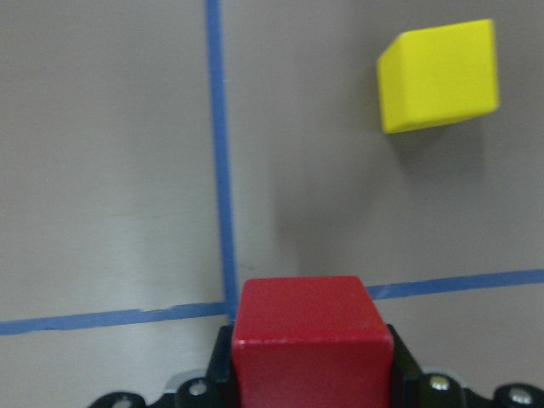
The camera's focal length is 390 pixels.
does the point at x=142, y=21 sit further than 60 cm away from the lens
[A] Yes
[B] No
[B] No
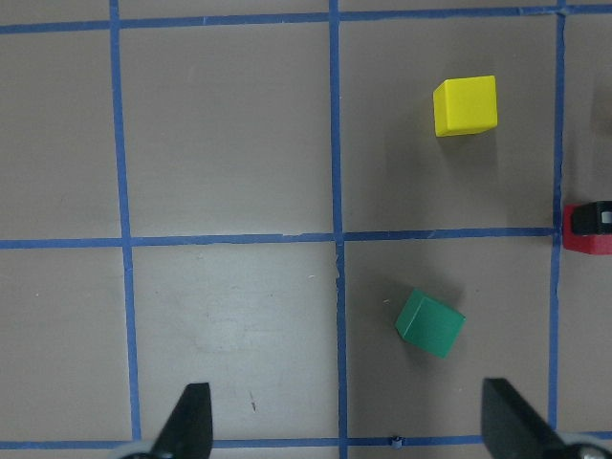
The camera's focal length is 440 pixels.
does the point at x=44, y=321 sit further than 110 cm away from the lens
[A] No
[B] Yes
[A] No
